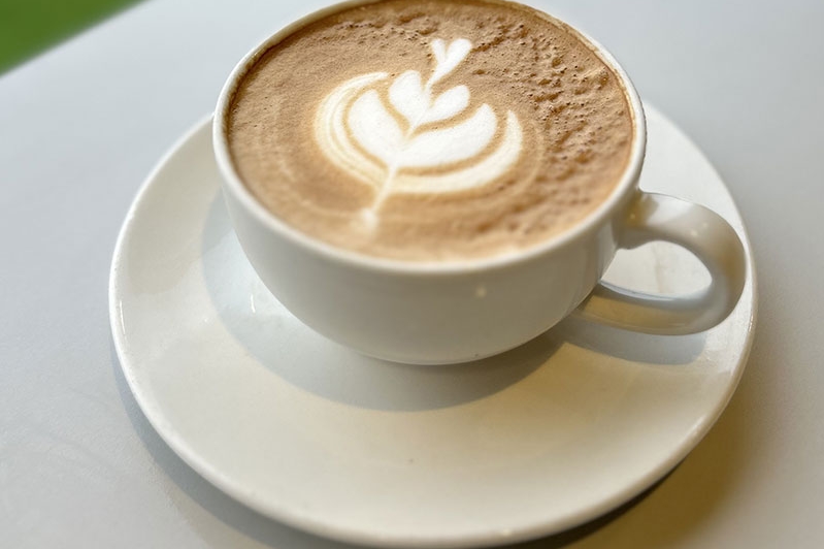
Q: Checking: how far is the white ceramic cup near (483, 285) from the white saucer near (395, 413)?
A: roughly 4.3 cm
Q: Depth estimate for the white saucer near (395, 413), please.
A: roughly 31.5 cm
Q: The coffee cup near (466, 186) closer than 64 cm to the lens?
A: yes
Q: Tell me the distance from the viewpoint to the white ceramic cup near (483, 285).
A: roughly 29.0 cm
